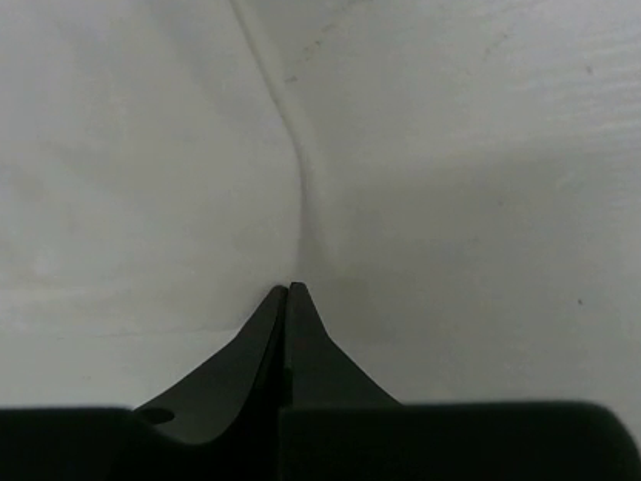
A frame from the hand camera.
Question: What is the depth value of the spot at (615, 48)?
Answer: 14cm

Question: I want to know how far the spot at (238, 40) is from the spot at (204, 125).
Answer: 3cm

Question: Distance from camera: which is greater, the spot at (181, 230) or the spot at (469, 136)?
Answer: the spot at (181, 230)

Question: Depth reading at the spot at (91, 45)?
Answer: 18cm

Question: distance from camera to the spot at (361, 162)?
Answer: 17cm

